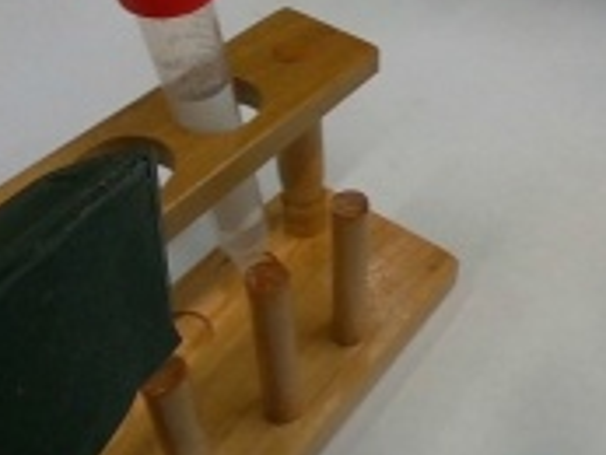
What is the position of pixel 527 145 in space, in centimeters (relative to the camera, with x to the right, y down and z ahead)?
(9.3, -3.4, 30.5)

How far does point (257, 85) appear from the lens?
0.661 ft

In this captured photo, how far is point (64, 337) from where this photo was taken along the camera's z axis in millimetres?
74

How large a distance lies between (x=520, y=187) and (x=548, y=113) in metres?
0.050

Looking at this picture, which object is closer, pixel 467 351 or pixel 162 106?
pixel 162 106

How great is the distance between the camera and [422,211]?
0.933ft

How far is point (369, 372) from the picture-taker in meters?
0.227

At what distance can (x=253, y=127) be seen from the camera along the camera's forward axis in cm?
19.1

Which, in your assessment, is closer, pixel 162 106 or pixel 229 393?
pixel 162 106

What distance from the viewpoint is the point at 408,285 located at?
0.799 ft

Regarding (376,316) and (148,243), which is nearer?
(148,243)

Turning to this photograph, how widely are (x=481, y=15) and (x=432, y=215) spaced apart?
142 millimetres

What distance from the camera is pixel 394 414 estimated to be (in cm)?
23.1

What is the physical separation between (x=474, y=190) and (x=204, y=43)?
14.8cm

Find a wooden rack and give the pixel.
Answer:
[243,309]

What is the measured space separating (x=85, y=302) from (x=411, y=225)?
0.696 feet

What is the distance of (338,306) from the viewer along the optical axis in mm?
217

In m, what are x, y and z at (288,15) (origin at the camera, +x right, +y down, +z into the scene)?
(-0.004, -0.062, 0.224)
